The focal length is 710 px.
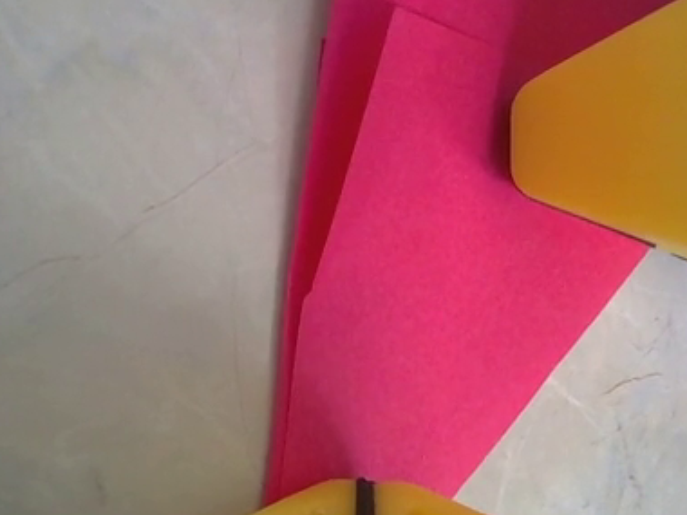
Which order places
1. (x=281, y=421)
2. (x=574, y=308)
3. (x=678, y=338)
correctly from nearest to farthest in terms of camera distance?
1. (x=281, y=421)
2. (x=574, y=308)
3. (x=678, y=338)

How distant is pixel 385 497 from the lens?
0.084 m

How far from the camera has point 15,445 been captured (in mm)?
69

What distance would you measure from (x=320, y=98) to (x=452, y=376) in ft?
0.145

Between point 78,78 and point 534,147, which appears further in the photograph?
point 534,147

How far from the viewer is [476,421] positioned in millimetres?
107

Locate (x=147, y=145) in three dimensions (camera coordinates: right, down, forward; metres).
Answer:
(-0.020, -0.011, 0.073)

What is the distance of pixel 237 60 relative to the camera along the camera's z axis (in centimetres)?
7.7

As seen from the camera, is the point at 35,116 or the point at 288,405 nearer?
the point at 35,116

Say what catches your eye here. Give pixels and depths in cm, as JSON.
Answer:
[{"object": "marble table", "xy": [29, 181], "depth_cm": 6.7}]

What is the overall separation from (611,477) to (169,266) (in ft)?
0.322

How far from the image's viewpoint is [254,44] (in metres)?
0.078

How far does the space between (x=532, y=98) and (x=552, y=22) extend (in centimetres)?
1.7

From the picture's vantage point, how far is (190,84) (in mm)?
75

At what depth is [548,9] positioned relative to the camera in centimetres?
10.3

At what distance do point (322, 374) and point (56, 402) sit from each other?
0.031 metres

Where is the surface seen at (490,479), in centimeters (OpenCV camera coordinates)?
(2.3, 3.5, 11.2)

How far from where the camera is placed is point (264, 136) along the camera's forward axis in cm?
8.1
